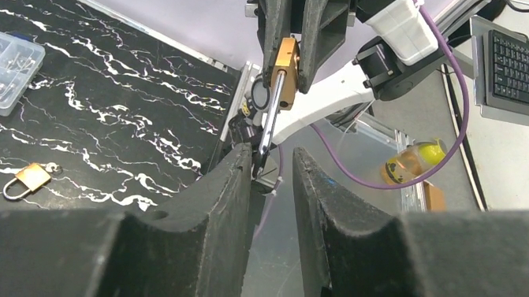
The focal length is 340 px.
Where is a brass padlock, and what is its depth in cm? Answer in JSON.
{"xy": [34, 176], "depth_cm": 50.9}
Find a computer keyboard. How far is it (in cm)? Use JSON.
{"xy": [528, 80], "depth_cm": 68.4}
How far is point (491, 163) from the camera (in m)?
2.514
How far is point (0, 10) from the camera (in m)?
0.642
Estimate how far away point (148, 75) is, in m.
0.726
